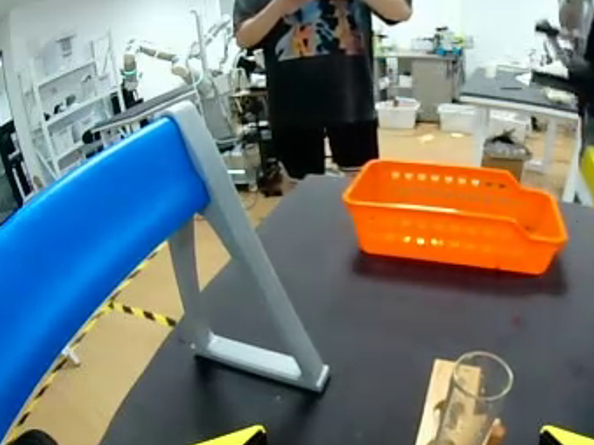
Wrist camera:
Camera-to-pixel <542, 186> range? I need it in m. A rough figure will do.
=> 2.3 m
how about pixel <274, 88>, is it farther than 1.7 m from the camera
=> no
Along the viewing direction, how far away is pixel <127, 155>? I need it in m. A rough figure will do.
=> 0.2 m
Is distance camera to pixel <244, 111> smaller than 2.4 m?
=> no
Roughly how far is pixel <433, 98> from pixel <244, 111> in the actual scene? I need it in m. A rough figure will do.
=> 1.9 m
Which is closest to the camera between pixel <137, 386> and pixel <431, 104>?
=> pixel <137, 386>
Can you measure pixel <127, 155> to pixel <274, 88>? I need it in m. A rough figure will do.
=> 0.9 m
